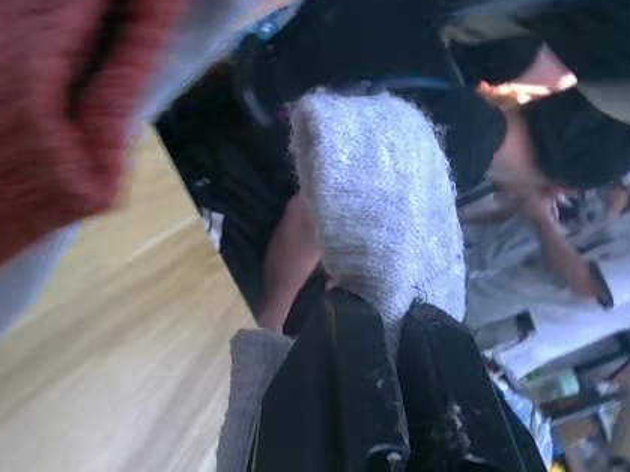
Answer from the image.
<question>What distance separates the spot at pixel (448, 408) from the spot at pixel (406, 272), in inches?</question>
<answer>1.2 in.</answer>
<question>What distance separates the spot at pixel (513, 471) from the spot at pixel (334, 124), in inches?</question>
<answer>2.3 in.</answer>
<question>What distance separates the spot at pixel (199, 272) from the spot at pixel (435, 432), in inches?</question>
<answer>18.0 in.</answer>
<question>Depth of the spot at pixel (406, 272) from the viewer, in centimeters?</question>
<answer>9.3 cm.</answer>
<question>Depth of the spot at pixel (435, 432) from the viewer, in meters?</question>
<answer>0.064 m.</answer>
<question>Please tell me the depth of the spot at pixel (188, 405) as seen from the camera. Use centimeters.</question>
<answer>38.2 cm.</answer>
